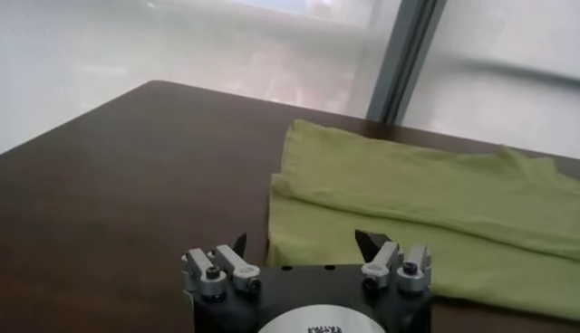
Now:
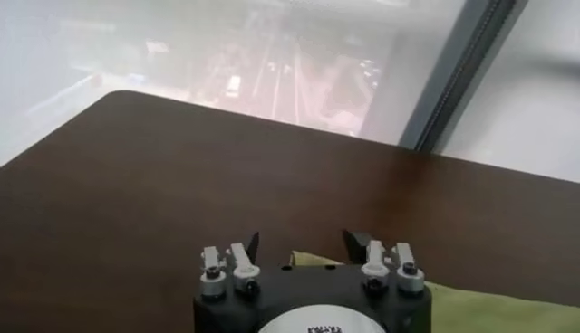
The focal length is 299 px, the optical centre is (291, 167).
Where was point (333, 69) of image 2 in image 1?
[312, 65]
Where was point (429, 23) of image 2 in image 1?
[380, 32]
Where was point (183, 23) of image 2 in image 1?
[203, 31]
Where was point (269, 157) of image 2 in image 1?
[259, 109]
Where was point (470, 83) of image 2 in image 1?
[415, 77]
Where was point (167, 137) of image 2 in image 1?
[192, 94]
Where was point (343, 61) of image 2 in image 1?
[319, 59]
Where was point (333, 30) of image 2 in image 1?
[311, 36]
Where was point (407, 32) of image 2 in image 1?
[365, 38]
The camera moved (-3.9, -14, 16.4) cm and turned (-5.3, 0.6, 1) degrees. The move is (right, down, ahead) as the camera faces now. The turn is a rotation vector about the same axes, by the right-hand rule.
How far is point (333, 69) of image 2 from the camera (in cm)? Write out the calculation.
Same point in image 1: (312, 65)
Lens distortion: small
Corrected for the turn = (312, 65) rotated by (5.3, -0.6, -1) degrees = (307, 33)
Shift in y = 33 - 69 = -36 px
Pixels from centre = 33 - 167 = -134 px
Depth = (focal length * move down - pixels from centre * move ahead) / shift = (299 * (-14) - (-134) * 16.4) / (-36) = (-4186 - (-2197.6)) / (-36) = -1988.4 / (-36) = 55.2 cm
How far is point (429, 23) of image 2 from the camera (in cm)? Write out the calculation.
Same point in image 1: (380, 32)
Lens distortion: small
Corrected for the turn = (380, 32) rotated by (5.3, -0.6, -1) degrees = (378, -4)
Shift in x = 378 - 429 = -51 px
Pixels from centre = 378 - 291 = 87 px
Depth = (focal length * move right - pixels from centre * move ahead) / shift = (299 * (-3.9) - 87 * 16.4) / (-51) = (-1166.1 - 1426.8) / (-51) = -2592.9 / (-51) = 50.8 cm
